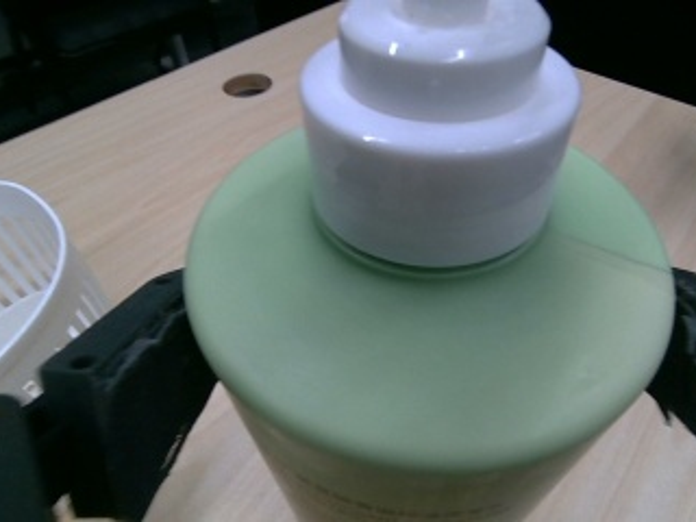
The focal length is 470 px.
Estimate how far from the lens the bottle at pixel x=427, y=336 is.
Answer:
about 62 mm
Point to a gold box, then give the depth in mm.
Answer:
gold box not found
